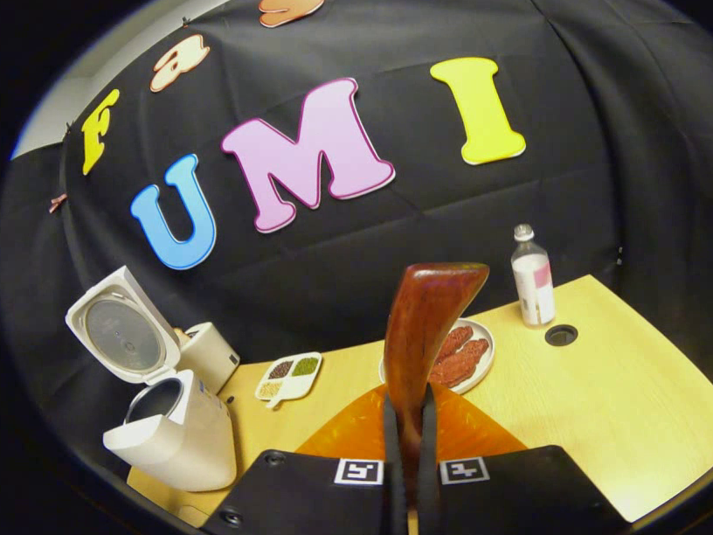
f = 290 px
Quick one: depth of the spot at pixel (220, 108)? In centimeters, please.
54.5 cm

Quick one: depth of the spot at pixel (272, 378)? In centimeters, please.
58.1 cm

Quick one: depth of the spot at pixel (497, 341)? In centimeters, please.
40.8 cm

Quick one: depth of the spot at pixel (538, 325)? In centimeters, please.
37.1 cm

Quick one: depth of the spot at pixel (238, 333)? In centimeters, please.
78.6 cm

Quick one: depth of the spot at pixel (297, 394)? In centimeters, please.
49.2 cm

